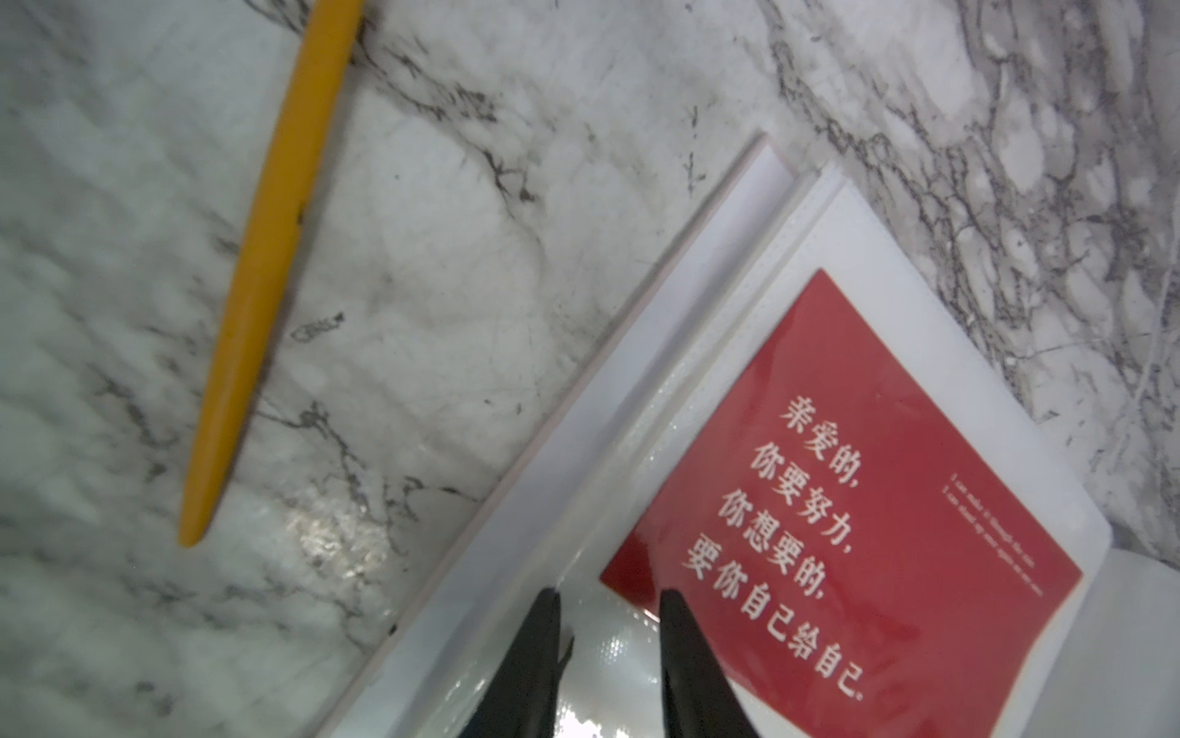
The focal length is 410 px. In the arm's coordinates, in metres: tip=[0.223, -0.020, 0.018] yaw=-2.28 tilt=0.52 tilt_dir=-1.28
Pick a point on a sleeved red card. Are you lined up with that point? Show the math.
Sleeved red card: at (861, 510)
Where the gripper would land: (602, 608)
Gap right in the picture ≈ 0.072 m
Gap up in the picture ≈ 0.016 m
Picture right, in the arm's axes = (cos(yaw), sin(yaw)) = (cos(-2.28), sin(-2.28)) = (-0.651, -0.759)
Picture up, in the arm's axes = (-sin(yaw), cos(yaw)) = (0.759, -0.651)
Move = gap right * picture right + gap up * picture up = 0.072 * (-0.651, -0.759) + 0.016 * (0.759, -0.651) = (-0.035, -0.065) m
Goal = tip + move = (0.223, -0.020) + (-0.035, -0.065) = (0.188, -0.085) m
Length of the move = sqrt((-0.035)^2 + (-0.065)^2) = 0.074 m
Lined up (within 0.02 m)? 0.074 >= 0.02, so no
